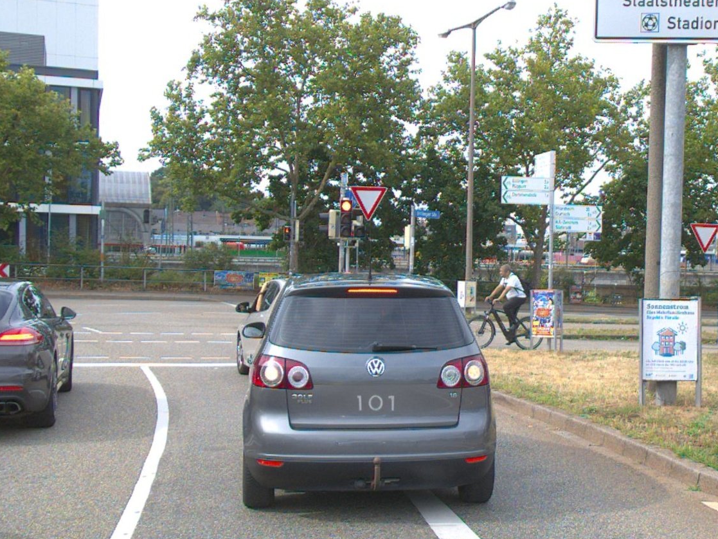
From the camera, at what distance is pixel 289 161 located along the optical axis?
4621 centimetres

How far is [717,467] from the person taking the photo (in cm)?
769

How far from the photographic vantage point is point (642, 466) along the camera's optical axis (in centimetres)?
850

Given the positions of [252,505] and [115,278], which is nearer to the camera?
[252,505]

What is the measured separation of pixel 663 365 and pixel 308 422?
5906 millimetres

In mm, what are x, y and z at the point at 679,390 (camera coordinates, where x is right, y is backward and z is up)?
(3870, -12243, -1387)

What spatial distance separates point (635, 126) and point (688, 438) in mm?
43060

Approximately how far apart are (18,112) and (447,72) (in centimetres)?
1795

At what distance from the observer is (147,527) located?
6.52 m

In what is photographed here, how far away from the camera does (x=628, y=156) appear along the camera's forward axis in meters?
46.2

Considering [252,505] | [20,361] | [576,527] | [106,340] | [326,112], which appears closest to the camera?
[576,527]

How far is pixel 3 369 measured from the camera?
32.0ft

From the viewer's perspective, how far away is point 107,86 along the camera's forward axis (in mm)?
63085

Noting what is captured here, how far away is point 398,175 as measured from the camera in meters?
46.2

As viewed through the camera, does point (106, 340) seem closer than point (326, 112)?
Yes

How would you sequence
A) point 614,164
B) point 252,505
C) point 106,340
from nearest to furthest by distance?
point 252,505 → point 106,340 → point 614,164

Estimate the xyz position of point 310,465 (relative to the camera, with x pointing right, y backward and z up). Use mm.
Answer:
(-303, -6562, -1171)

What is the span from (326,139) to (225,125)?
574 cm

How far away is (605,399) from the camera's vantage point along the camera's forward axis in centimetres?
1171

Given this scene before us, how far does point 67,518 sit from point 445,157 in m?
45.1

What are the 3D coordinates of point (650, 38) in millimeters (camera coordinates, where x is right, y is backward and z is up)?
(3210, -11257, 2427)

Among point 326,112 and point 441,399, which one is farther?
point 326,112

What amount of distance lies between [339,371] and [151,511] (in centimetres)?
153
